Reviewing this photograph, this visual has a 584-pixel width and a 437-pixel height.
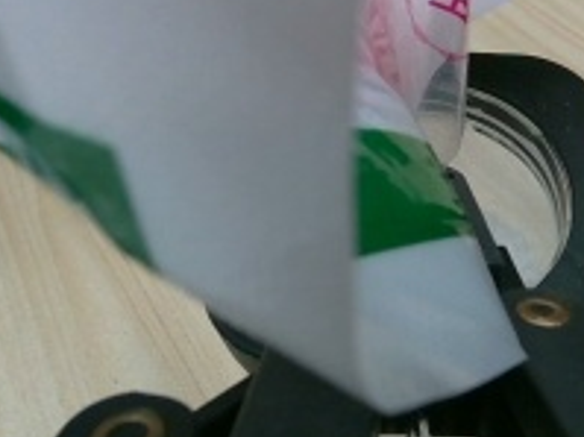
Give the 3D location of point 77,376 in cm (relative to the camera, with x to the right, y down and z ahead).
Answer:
(-6.3, 4.7, 20.0)

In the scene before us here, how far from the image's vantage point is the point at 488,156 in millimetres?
114

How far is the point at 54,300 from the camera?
0.215 meters

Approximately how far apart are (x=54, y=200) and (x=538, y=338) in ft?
0.665

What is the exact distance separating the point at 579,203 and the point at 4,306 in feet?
0.602

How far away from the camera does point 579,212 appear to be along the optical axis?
4.02 inches

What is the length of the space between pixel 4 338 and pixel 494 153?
6.54 inches

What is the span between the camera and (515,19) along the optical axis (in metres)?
0.255

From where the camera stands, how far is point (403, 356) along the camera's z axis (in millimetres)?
69

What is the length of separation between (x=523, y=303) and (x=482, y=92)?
0.060m

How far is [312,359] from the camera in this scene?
70mm

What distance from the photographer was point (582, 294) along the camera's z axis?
86 mm

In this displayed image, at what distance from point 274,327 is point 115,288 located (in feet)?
0.507

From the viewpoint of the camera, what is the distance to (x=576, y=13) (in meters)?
0.252

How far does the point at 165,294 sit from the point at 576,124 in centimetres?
13.7

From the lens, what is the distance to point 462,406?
7.2 centimetres

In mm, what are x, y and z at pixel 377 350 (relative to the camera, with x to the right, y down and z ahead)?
(9, 14, 69)

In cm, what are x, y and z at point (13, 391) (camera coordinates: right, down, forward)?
(-8.2, 5.1, 20.0)
